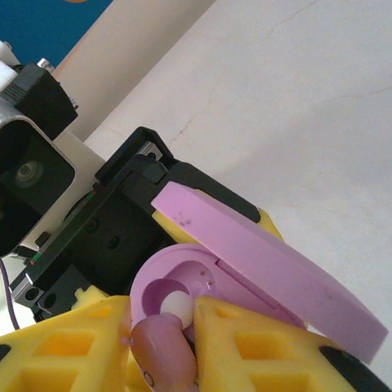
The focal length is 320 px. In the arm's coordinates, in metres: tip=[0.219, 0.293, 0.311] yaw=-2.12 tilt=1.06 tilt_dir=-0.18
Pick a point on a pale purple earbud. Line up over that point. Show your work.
Pale purple earbud: pixel (162, 355)
Where the gripper would land: (163, 310)
Error right in the picture: about 0.005 m
Error up in the picture: about -0.012 m
Picture right, in the arm's axes = (cos(yaw), sin(yaw)) = (cos(-2.12), sin(-2.12)) = (-0.522, -0.853)
Picture up, in the arm's axes = (-sin(yaw), cos(yaw)) = (0.853, -0.522)
Move = error right * picture right + error up * picture up = 0.005 * (-0.522, -0.853) + (-0.012) * (0.853, -0.522) = (-0.013, 0.002) m
Target = tip + move = (0.219, 0.293) + (-0.013, 0.002) = (0.206, 0.295) m
Distance to move = sqrt((-0.013)^2 + 0.002^2) = 0.013 m
Lined up before moving (within 0.02 m)? 0.013 < 0.02, so yes
